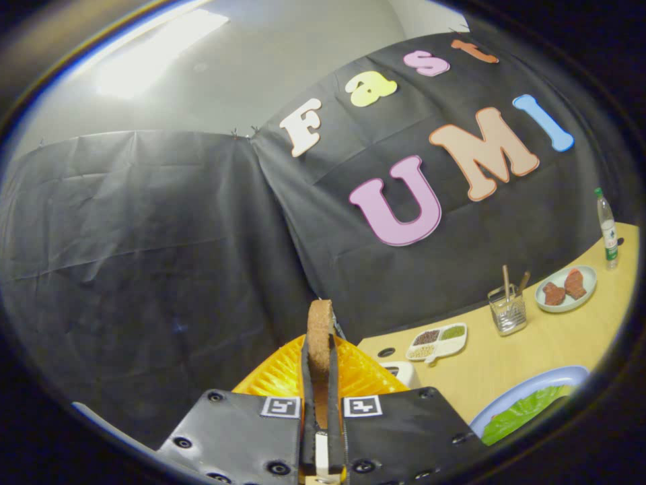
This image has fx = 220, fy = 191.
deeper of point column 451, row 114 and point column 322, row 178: point column 322, row 178
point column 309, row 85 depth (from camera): 100.3 cm
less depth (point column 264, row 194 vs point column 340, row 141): point column 340, row 141
